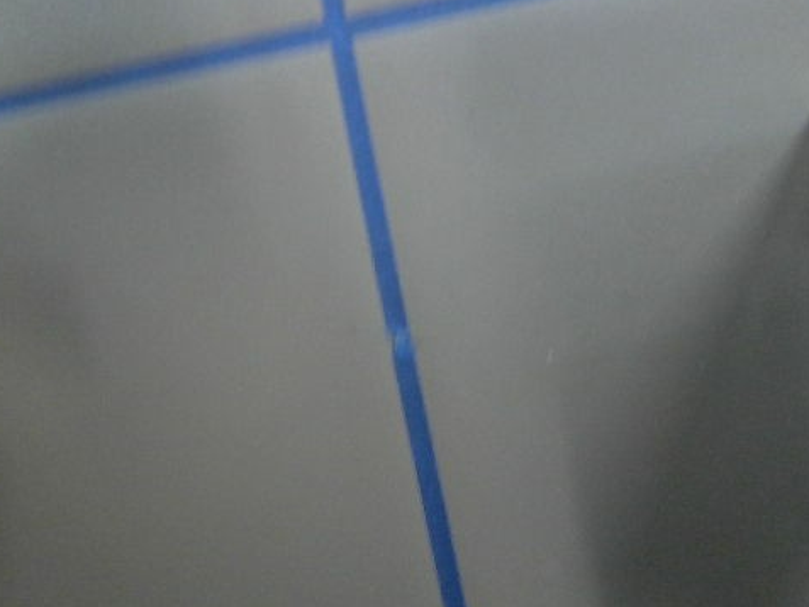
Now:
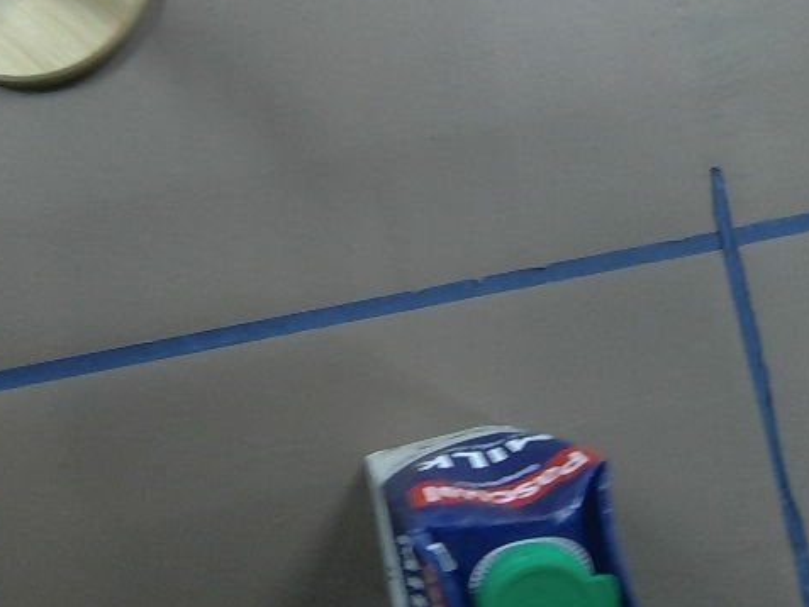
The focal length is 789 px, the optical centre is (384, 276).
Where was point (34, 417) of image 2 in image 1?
[437, 58]
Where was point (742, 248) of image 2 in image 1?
out of view
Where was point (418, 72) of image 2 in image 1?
out of view
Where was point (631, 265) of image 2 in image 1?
out of view
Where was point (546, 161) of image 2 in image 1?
out of view
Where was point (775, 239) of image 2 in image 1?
out of view
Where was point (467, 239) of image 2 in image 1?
out of view
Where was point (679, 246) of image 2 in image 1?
out of view
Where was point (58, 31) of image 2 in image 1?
out of view
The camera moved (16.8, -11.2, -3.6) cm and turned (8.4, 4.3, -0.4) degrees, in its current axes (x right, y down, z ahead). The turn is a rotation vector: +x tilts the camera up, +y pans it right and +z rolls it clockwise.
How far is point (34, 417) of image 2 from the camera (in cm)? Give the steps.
Match in image 1: (437, 58)
Lens distortion: small
With the camera's turn undone = (437, 58) rotated by (-8.4, -4.3, 0.4) degrees = (378, 179)
Parallax in x = 378 - 34 = 344 px
Pixels from centre = 378 - 384 = -6 px
Depth = (focal length × move right - pixels from centre × move ahead) / parallax = (789 × 16.8 - (-6) × (-3.6)) / 344 = (13255.2 - 21.6) / 344 = 13233.6 / 344 = 38.5 cm
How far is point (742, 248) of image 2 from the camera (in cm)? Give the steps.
Match in image 1: out of view, so can't triangulate
Depth by eye ≈ 41.1 cm
